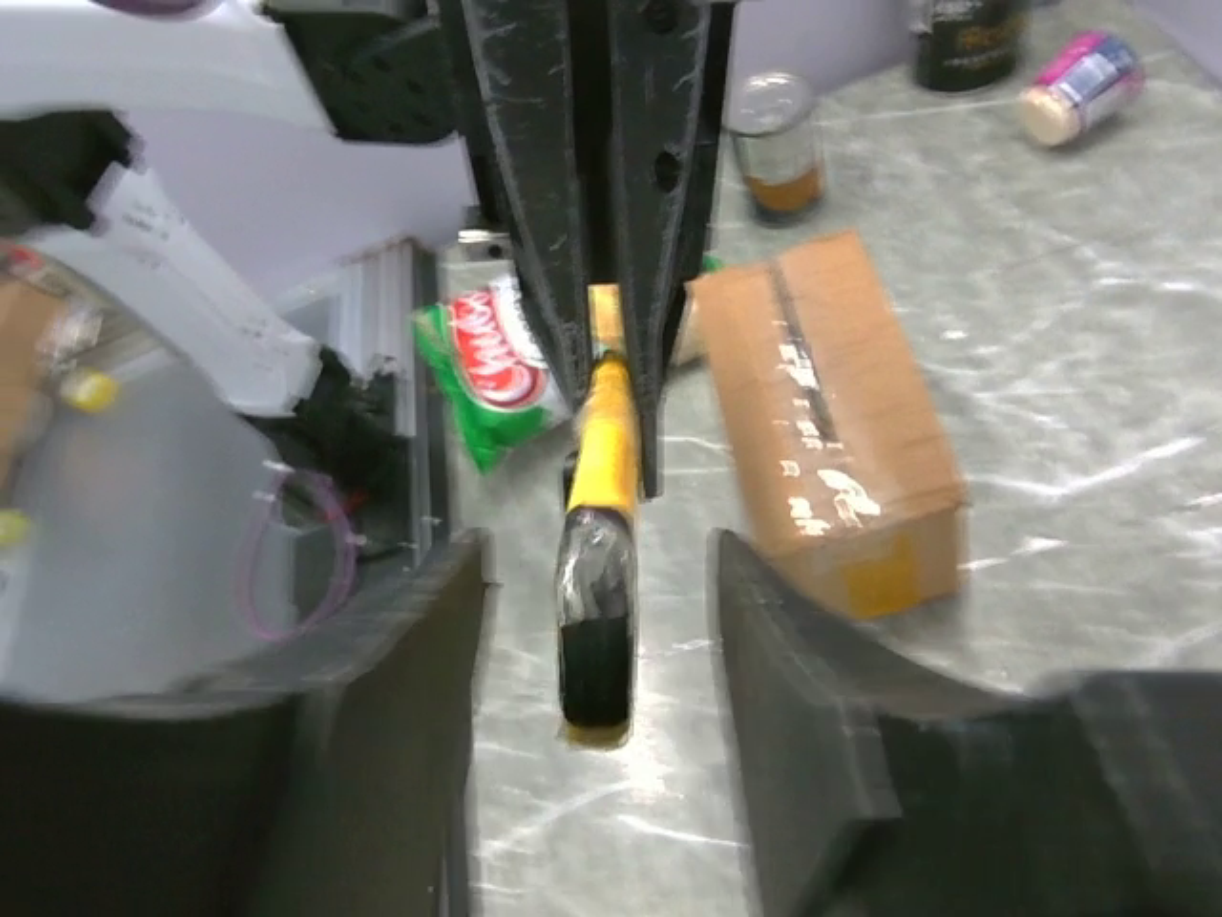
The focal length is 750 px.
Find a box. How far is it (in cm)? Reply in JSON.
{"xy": [854, 495], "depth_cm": 39.1}
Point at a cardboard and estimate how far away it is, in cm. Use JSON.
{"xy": [31, 314], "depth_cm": 87.9}
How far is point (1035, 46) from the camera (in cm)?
69.5
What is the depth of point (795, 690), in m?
0.074
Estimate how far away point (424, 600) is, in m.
0.104
